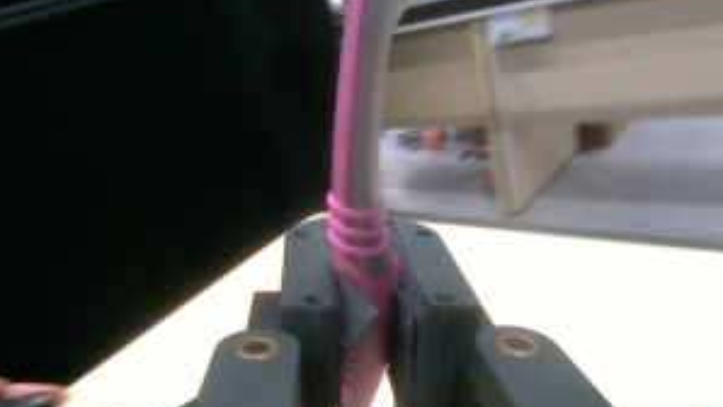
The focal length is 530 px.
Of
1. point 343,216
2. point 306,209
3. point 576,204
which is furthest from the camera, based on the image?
point 576,204

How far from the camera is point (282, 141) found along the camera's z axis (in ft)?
5.047

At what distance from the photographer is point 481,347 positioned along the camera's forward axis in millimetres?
71

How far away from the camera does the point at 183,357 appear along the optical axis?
48.0 centimetres

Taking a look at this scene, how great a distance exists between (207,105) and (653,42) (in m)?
1.150

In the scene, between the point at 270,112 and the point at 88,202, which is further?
the point at 270,112

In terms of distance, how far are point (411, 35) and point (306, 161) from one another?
536 millimetres

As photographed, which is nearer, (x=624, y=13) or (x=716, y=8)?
(x=716, y=8)

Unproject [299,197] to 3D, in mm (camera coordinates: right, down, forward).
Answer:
(-194, -18, 1624)

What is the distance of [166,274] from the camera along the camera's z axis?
1423mm

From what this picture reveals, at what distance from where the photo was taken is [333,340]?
7.5cm

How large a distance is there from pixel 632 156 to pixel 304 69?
1246mm

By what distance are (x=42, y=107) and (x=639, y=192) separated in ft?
5.695

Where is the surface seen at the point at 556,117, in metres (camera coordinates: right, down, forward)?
(0.554, -0.245, 1.583)

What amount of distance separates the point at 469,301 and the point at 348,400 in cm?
2.8

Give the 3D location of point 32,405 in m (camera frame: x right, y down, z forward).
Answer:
(-0.146, 0.090, 0.216)

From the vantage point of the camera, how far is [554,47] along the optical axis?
1.486 m

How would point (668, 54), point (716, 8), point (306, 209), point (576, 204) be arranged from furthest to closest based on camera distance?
point (576, 204)
point (306, 209)
point (668, 54)
point (716, 8)

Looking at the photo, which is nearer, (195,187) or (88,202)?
(88,202)

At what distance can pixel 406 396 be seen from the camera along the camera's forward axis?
8.2cm

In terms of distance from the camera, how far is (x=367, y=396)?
90 mm

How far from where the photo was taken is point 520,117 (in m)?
1.646

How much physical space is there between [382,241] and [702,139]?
222.7 centimetres
